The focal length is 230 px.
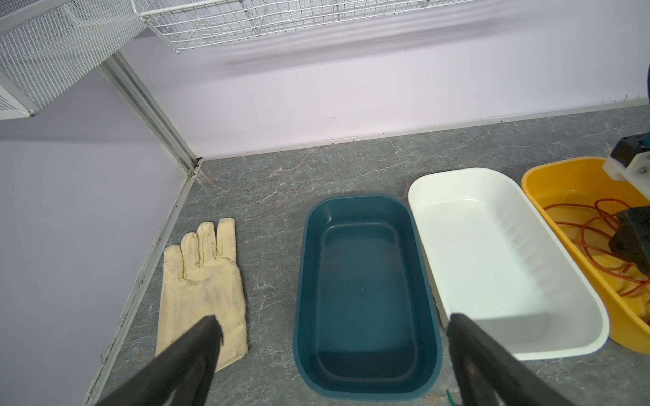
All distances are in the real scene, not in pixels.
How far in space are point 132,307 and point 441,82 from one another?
71.7cm

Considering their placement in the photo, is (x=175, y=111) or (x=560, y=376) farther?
(x=175, y=111)

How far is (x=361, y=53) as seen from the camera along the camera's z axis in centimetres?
45.6

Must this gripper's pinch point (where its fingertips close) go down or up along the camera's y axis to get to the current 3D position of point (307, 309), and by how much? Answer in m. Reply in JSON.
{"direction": "down", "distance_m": 0.087}

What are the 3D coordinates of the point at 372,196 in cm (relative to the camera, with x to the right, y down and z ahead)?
(7.0, -0.5, 36.9)

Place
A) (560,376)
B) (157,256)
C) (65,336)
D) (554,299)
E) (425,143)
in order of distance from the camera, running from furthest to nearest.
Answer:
(425,143), (157,256), (65,336), (554,299), (560,376)

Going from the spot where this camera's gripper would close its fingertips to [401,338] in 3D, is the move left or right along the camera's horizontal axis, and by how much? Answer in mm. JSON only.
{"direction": "right", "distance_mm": 96}

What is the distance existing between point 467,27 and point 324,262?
0.481 metres

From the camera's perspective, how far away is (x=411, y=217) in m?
0.336

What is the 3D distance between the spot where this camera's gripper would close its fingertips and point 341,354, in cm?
25.1

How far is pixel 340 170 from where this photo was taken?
0.505m

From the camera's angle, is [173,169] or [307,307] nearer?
[307,307]

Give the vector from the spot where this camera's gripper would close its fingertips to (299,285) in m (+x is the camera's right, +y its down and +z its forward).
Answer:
(-0.038, 0.054, 0.205)

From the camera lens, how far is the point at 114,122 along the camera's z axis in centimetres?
44.5

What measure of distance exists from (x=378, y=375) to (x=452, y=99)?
20.80 inches

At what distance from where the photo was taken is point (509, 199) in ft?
1.157

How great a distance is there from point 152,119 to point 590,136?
0.933 m

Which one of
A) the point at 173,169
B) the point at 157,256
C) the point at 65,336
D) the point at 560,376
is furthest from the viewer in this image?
the point at 173,169

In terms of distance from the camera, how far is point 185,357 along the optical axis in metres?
0.075

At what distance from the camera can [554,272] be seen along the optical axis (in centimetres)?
29.0

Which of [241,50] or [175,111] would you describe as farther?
[175,111]

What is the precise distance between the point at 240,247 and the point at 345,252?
0.647 feet

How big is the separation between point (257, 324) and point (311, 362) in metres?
0.105

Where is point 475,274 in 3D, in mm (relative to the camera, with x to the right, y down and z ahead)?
(216, 103, 337)

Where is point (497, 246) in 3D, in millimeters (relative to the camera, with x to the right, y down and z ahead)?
(263, 68, 357)

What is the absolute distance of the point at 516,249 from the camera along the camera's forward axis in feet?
1.137

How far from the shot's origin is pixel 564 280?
27.8cm
